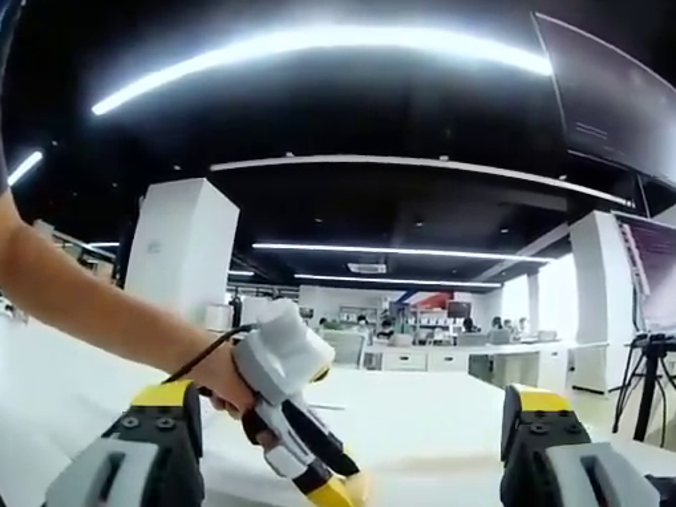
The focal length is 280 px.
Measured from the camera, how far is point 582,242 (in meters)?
3.059

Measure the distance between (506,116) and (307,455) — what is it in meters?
2.774

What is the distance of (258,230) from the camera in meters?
4.945

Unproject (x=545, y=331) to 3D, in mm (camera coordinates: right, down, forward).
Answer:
(4044, 1482, 4226)

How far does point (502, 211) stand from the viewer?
3.503 metres

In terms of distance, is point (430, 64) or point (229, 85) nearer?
point (430, 64)

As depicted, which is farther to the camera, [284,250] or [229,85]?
[284,250]

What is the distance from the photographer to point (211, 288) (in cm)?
339.2

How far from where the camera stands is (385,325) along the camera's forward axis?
5.015 metres

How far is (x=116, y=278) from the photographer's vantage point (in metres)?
2.967

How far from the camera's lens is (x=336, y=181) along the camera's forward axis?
336.3cm

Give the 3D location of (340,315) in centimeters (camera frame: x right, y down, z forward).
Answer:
(4.8, 115.8, 517.3)

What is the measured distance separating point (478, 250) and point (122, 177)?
6.283 m

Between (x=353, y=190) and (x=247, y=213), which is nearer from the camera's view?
(x=353, y=190)

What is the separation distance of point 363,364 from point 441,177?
88.58 inches

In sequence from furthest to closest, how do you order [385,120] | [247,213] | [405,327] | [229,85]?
[405,327], [247,213], [385,120], [229,85]

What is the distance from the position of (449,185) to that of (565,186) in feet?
4.992

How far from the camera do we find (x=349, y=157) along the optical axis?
9.352 feet

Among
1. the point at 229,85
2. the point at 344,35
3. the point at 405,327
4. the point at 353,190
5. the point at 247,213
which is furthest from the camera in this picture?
the point at 405,327

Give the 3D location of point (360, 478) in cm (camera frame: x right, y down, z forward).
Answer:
(2.0, 22.5, 21.3)

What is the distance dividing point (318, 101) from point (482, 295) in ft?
15.247

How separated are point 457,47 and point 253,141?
2.193 metres

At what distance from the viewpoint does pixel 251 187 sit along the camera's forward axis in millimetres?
3617
